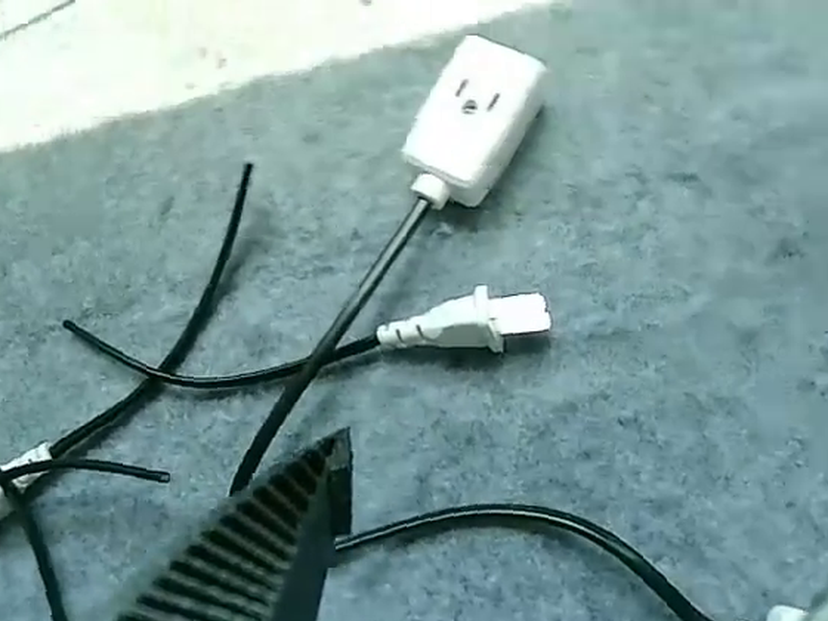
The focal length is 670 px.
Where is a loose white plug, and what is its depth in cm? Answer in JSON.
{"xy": [472, 320], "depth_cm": 20.2}
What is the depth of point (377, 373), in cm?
22.6
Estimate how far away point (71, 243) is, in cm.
26.3
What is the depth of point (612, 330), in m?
0.21
